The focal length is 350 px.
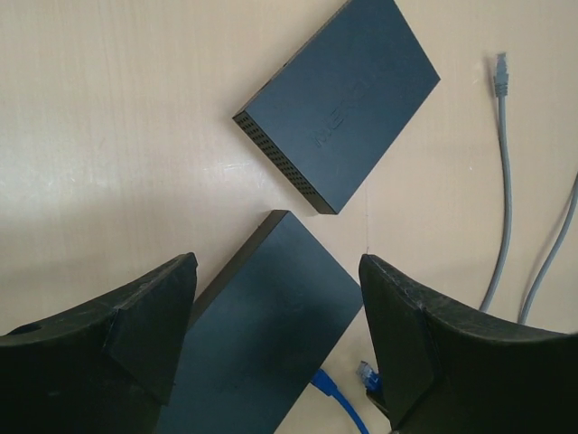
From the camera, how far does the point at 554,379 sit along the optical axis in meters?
0.046

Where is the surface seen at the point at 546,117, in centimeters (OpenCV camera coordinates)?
(30.6, -12.5, 41.9)

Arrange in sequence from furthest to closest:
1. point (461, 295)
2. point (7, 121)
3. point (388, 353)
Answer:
1. point (461, 295)
2. point (7, 121)
3. point (388, 353)

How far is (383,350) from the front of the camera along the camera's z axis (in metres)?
0.116

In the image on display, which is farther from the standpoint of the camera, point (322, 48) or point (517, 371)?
point (322, 48)

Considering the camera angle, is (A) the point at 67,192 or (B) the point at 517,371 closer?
(B) the point at 517,371

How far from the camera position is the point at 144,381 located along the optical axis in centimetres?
9.9

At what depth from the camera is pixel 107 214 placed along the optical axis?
0.683 feet

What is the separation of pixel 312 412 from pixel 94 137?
0.255m

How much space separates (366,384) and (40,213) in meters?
0.261

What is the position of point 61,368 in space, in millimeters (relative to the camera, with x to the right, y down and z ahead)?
(-42, 27, 64)

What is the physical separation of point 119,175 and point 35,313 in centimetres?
8.9

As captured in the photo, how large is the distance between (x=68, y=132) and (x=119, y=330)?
0.159 meters

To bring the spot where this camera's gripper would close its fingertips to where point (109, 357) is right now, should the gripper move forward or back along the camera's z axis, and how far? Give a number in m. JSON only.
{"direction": "back", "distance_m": 0.070}

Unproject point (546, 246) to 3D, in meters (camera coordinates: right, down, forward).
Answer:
(0.318, 0.030, 0.435)

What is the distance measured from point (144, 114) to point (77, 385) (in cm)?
18.2

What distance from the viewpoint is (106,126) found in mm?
205

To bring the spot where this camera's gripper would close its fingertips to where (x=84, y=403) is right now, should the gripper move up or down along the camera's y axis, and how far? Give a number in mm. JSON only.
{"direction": "down", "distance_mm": 20}

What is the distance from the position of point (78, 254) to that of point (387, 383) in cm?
18.1

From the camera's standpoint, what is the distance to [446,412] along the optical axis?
0.238 ft

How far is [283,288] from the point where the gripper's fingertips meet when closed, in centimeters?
9.3

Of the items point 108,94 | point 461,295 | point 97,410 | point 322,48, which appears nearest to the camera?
point 97,410

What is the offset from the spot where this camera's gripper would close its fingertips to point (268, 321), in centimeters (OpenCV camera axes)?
(-0.9, 4.9, 8.5)

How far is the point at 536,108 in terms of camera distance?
40.8 centimetres

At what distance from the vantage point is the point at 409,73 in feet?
0.919

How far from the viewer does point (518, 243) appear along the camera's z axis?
1.334 ft
